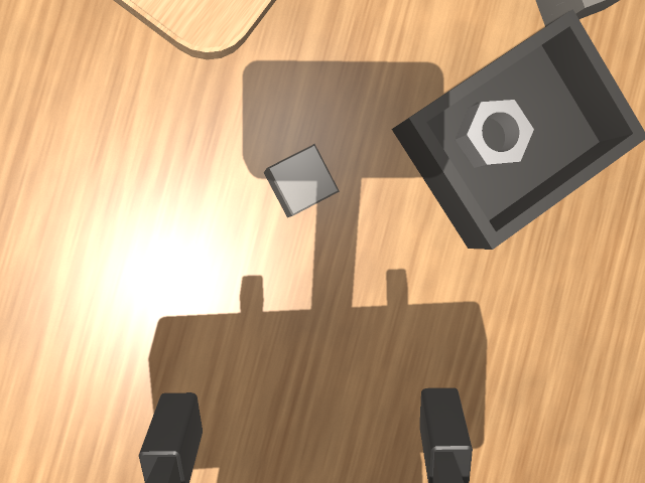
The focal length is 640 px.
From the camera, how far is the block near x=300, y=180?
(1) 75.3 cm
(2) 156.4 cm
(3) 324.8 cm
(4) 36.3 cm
(4)
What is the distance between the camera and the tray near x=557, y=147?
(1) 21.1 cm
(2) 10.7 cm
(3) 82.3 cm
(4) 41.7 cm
(4)
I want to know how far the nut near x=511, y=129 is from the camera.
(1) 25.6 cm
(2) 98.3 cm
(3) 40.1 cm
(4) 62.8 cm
(3)
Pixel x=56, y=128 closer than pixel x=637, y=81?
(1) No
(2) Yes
(2)
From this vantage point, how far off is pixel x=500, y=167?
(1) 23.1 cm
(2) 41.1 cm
(2)
